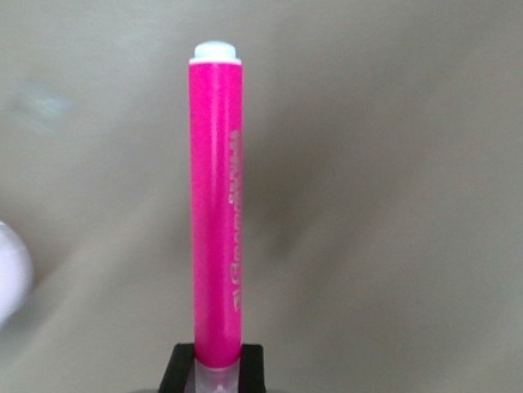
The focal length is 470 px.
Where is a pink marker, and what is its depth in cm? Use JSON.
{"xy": [214, 67], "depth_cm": 12.1}
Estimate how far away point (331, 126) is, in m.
0.26
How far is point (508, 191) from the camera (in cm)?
27.8
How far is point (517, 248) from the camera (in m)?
0.29
